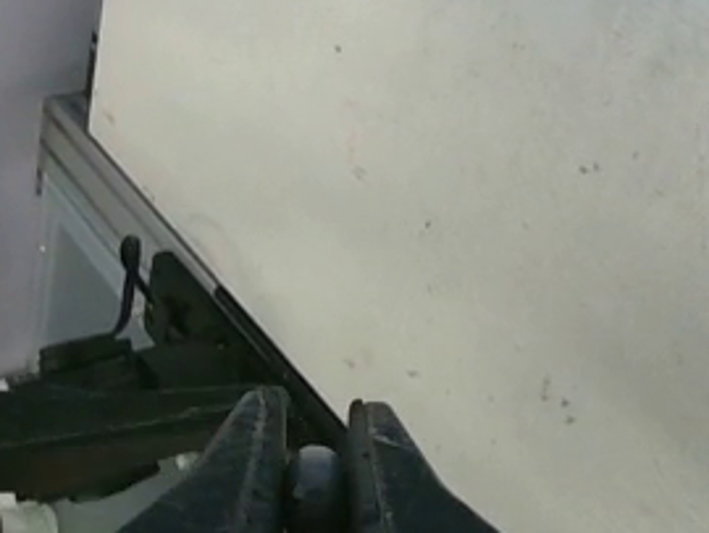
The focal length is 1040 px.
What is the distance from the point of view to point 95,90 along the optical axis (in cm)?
75.0

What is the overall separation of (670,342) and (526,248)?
0.257ft

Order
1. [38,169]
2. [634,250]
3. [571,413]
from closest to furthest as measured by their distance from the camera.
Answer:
[634,250] < [571,413] < [38,169]

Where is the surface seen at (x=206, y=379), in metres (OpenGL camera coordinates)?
(-0.089, -0.068, -0.619)

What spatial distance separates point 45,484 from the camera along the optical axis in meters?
0.198

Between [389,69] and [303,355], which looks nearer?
[389,69]

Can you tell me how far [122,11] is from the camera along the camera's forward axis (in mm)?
699

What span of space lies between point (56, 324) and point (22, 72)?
22.5cm

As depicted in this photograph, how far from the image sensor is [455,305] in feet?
1.608

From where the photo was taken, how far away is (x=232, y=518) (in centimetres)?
9.4

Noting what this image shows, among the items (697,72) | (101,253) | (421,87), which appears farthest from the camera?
(101,253)

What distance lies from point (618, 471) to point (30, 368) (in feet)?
2.211

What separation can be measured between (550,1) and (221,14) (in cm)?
24.7

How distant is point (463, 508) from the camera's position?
97 mm

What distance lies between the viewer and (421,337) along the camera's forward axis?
20.29 inches

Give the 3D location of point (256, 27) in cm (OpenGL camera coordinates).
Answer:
(-5.5, 13.3, -57.9)

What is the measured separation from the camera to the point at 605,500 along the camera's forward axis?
43.8 centimetres

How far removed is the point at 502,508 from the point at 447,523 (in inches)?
16.21

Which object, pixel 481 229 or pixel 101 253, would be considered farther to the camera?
pixel 101 253

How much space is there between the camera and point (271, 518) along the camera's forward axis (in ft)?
0.331

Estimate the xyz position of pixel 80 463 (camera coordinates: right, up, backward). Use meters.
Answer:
(-0.052, -0.038, -0.195)

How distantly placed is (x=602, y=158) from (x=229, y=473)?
1.074 ft
